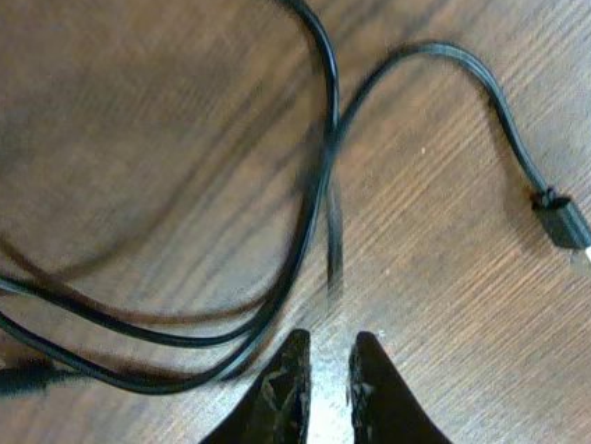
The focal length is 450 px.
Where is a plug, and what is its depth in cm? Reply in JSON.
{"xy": [555, 208], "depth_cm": 14.0}
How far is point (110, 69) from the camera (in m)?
0.119
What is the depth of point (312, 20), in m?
0.120
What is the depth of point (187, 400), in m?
0.164
